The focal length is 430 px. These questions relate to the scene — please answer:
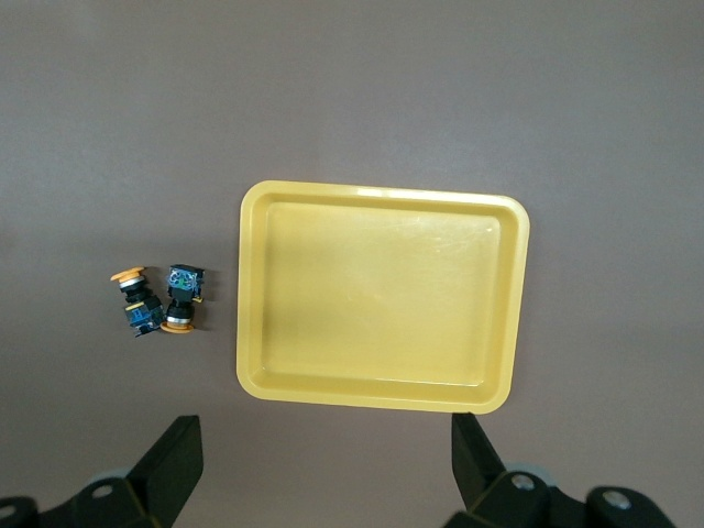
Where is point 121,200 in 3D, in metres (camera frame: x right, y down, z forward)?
(-0.287, -0.080, 0.521)

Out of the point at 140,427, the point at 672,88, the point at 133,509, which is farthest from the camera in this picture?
the point at 140,427

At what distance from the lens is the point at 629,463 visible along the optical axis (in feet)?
1.784

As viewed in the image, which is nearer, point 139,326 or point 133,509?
point 133,509

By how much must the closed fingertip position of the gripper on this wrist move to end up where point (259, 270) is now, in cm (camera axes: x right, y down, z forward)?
(-10.5, -5.5, 35.4)

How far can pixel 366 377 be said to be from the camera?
54.1 cm

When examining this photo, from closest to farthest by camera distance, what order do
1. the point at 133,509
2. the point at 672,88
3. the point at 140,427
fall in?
the point at 133,509, the point at 672,88, the point at 140,427

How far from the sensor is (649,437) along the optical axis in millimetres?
538

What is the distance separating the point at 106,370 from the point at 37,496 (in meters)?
0.207

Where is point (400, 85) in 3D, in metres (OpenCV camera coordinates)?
(0.054, -0.210, 0.493)

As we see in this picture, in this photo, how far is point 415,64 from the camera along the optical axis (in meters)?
0.490

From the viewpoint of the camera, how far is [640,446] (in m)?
0.540

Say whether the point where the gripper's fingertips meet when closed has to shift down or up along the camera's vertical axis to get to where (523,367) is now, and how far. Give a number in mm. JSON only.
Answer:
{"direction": "down", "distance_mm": 69}

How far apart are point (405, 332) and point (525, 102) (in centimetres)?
30.7

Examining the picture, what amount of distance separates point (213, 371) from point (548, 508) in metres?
0.508

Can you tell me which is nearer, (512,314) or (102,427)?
(512,314)

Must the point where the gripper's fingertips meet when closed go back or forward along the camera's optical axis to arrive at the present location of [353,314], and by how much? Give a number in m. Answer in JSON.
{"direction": "forward", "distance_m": 0.366}

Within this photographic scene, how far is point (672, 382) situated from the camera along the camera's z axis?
1.734 ft

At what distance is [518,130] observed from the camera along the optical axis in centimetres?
49.6

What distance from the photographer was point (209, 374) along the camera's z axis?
546 millimetres

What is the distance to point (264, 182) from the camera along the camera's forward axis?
0.484 metres

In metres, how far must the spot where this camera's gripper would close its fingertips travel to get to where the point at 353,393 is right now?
0.372

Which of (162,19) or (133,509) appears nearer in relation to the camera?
(133,509)

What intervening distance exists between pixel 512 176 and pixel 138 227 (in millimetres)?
459

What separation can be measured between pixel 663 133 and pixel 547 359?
299 millimetres

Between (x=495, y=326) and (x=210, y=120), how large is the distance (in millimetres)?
425

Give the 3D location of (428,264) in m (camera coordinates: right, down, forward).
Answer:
(0.090, -0.002, 0.520)
